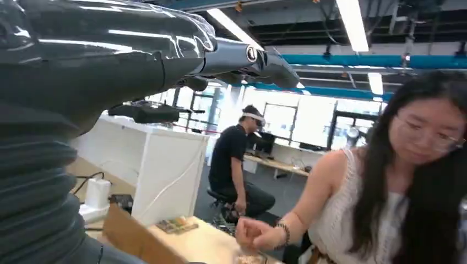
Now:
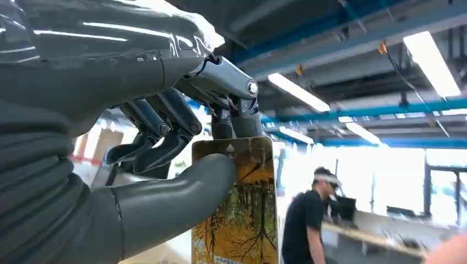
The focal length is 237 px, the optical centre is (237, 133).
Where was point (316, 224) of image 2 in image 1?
[239, 155]
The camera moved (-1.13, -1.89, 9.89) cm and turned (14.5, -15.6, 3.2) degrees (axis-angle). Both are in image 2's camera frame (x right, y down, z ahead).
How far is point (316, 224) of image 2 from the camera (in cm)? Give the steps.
In image 1: (239, 155)
Lens distortion: small
Without the rotation = (239, 155) rotated by (-14.5, 15.6, -3.2) degrees = (311, 219)
Shift in x = 311 - 316 = -5 px, too small to triangulate
Depth by eye: about 163.7 cm
